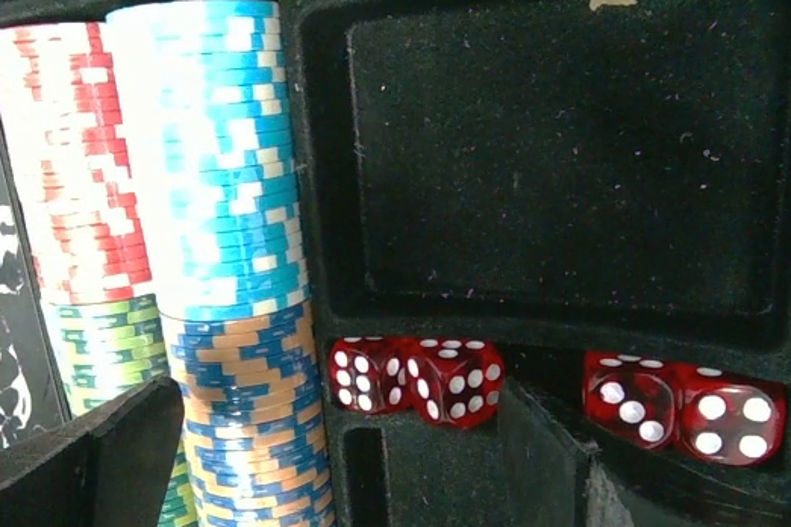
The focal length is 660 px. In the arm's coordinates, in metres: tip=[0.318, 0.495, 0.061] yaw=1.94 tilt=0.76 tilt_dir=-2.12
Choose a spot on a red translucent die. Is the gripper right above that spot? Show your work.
Red translucent die: pixel (365, 359)
Spot straight below the gripper: (357, 376)
Gap right in the image: about 0.003 m
Gap up in the image: about 0.005 m
Image right, in the arm's axes = (cos(yaw), sin(yaw)) = (cos(1.94), sin(1.94)) = (-0.361, 0.933)
Image up, in the arm's axes = (-sin(yaw), cos(yaw)) = (-0.933, -0.361)
Move = gap right * image right + gap up * image up = 0.003 * (-0.361, 0.933) + 0.005 * (-0.933, -0.361) = (-0.006, 0.001) m
Target = tip + move = (0.318, 0.495) + (-0.006, 0.001) = (0.312, 0.496) m
Distance to move = sqrt((-0.006)^2 + 0.001^2) = 0.006 m
Lined up (within 0.02 m)? 0.006 < 0.02, so yes
